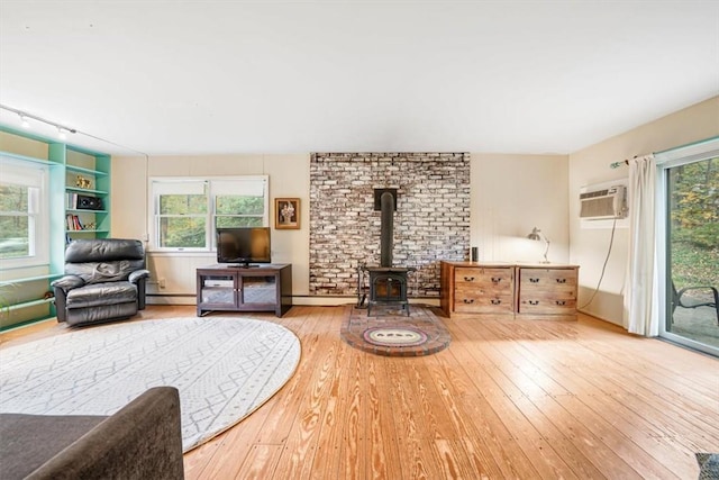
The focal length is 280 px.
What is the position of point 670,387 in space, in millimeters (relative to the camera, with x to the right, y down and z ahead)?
(2410, 1142, 2205)

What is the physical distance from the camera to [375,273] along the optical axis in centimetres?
404

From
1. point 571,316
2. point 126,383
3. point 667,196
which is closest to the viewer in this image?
point 126,383

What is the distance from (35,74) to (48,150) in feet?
7.77

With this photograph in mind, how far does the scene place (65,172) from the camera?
13.4 ft

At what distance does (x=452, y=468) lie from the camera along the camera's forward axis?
1440 mm

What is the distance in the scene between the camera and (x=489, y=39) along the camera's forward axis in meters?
1.92

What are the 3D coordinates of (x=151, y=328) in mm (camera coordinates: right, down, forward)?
(-2554, 1088, 3482)

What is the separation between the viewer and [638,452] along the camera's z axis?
5.13 ft

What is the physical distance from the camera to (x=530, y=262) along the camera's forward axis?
4363 mm

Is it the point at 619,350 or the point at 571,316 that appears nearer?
the point at 619,350

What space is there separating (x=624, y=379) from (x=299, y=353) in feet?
9.16

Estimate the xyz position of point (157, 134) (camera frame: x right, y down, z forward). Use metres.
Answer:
(-2.64, -1.38, 3.72)

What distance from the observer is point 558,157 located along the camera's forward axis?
4.56 metres

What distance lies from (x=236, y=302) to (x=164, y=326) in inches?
34.2

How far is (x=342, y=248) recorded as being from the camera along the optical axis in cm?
459

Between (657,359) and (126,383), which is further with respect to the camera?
(657,359)

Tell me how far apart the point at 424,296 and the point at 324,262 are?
170cm

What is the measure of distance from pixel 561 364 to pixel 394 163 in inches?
131

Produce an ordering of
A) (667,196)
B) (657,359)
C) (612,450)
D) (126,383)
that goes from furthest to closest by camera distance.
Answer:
(667,196), (657,359), (126,383), (612,450)

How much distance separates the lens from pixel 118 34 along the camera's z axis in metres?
1.88

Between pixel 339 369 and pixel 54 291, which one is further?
pixel 54 291

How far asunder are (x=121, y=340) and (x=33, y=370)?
714 mm
